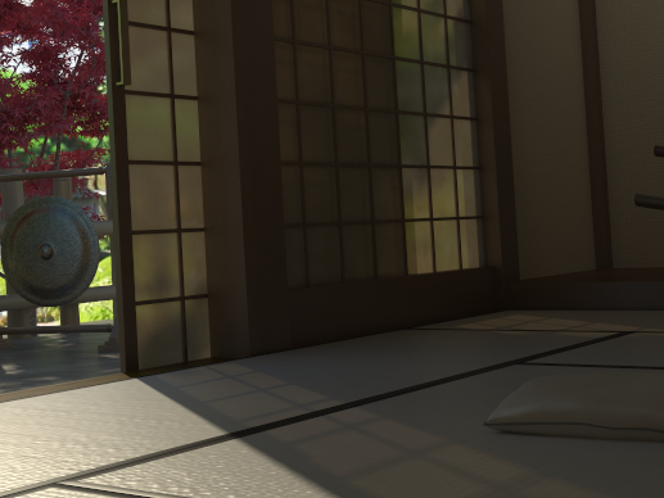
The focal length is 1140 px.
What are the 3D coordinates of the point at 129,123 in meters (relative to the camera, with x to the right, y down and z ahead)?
(-0.72, -0.44, 3.98)

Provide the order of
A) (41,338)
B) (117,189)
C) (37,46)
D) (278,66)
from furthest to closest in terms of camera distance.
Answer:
(37,46), (41,338), (278,66), (117,189)

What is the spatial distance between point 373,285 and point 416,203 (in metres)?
0.60

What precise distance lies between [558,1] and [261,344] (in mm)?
3467

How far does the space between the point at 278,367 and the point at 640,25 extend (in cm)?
405

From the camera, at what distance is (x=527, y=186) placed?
6291mm

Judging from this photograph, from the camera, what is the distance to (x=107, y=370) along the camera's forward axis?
192 inches

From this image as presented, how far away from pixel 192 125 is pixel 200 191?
255 millimetres

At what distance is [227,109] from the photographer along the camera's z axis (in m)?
4.18

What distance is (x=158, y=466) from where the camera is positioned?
221 centimetres

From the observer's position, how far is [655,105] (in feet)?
22.4

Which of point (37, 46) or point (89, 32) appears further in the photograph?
point (37, 46)

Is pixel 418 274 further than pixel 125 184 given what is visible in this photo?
Yes

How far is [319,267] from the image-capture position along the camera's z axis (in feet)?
15.4

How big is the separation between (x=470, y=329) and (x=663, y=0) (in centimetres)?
294

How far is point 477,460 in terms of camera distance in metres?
2.17

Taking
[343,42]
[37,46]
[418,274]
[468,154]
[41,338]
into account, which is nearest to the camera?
[343,42]

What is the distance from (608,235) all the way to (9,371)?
3714 mm

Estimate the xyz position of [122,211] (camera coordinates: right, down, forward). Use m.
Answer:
(-0.73, -0.13, 3.92)

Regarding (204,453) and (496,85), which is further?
(496,85)

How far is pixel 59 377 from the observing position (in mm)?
4672

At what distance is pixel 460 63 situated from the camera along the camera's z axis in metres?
5.77

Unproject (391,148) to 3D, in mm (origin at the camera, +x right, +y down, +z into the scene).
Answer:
(265, -459, 5203)
